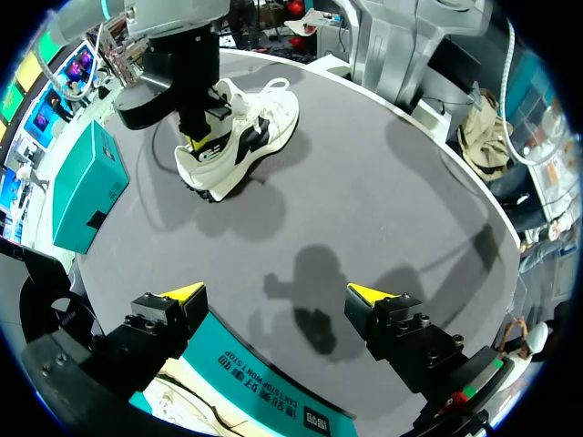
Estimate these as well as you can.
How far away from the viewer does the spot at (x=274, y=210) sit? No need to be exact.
The depth is 34 cm.
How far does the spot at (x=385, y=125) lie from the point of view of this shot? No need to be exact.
I'd say 38 cm.
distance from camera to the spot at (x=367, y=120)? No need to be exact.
Close to 39 cm.
